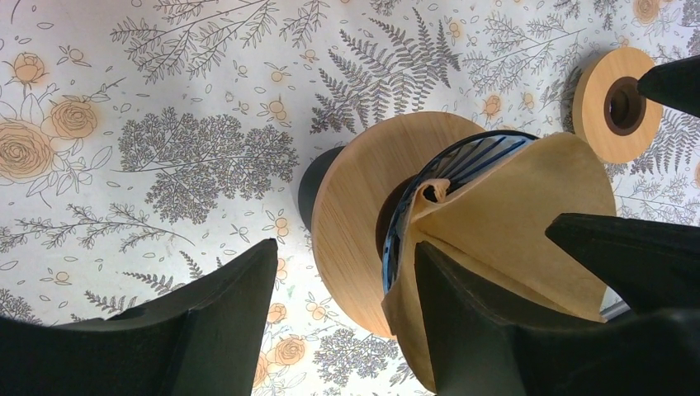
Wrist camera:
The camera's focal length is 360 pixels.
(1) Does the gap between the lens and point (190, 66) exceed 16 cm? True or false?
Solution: True
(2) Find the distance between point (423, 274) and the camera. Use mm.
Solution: 131 mm
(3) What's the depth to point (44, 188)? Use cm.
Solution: 24.7 cm
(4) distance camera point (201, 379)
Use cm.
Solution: 7.6 cm
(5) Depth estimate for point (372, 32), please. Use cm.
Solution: 30.4 cm
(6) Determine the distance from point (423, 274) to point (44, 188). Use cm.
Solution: 27.2 cm
